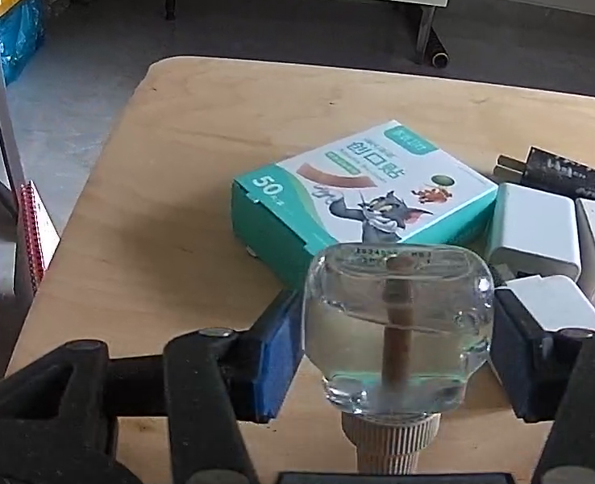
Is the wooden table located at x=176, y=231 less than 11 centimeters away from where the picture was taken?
no
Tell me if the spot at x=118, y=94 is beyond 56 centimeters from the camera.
yes
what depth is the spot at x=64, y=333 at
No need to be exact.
22 centimeters
